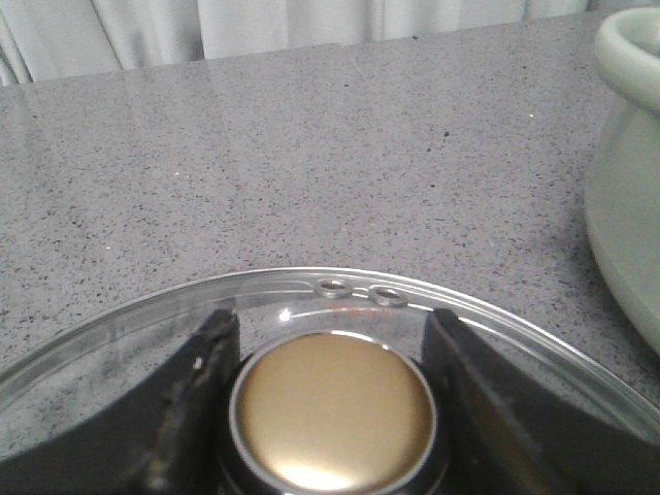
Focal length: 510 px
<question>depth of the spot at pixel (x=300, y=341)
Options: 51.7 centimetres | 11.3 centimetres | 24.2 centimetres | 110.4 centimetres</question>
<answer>11.3 centimetres</answer>
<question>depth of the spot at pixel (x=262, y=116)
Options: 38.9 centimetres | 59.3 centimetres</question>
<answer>38.9 centimetres</answer>
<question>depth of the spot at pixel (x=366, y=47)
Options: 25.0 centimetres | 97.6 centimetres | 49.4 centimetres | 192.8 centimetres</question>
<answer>49.4 centimetres</answer>
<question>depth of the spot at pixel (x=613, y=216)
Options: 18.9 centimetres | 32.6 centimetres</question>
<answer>18.9 centimetres</answer>
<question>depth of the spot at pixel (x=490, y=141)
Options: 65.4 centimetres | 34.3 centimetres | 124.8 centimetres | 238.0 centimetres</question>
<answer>34.3 centimetres</answer>
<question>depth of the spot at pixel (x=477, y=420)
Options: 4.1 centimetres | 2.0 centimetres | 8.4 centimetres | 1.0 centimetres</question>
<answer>8.4 centimetres</answer>
